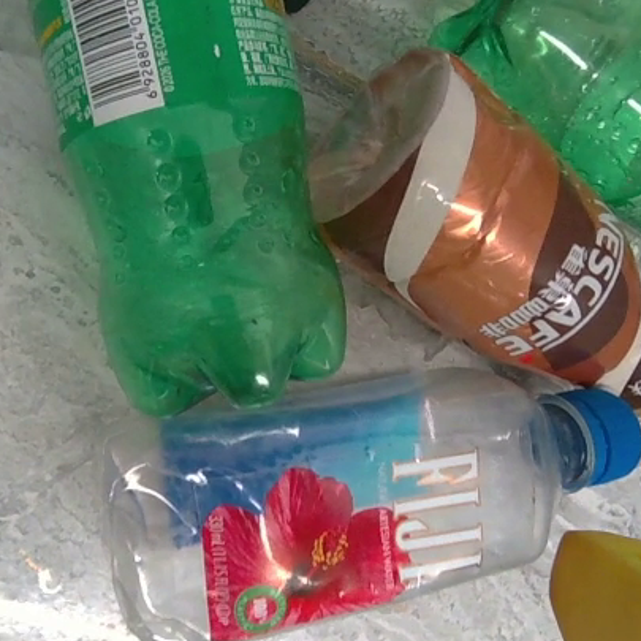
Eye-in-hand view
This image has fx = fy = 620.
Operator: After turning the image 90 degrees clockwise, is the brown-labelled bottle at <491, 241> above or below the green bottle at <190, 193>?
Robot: below
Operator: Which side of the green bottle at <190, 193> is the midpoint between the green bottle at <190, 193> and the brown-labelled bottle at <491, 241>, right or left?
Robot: right
